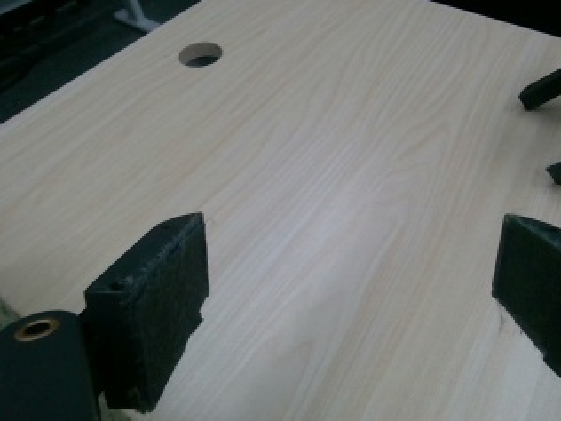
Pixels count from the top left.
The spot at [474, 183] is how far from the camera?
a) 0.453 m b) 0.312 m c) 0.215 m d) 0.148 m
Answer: b)
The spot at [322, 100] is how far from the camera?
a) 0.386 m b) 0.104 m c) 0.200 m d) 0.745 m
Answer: a)
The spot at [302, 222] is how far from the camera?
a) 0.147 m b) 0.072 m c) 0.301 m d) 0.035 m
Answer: c)
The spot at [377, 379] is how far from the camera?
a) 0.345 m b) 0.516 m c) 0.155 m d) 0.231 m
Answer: d)
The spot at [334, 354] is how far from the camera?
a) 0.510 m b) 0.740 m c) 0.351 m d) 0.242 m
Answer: d)
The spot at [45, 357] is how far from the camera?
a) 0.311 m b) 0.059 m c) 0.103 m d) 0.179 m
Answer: b)
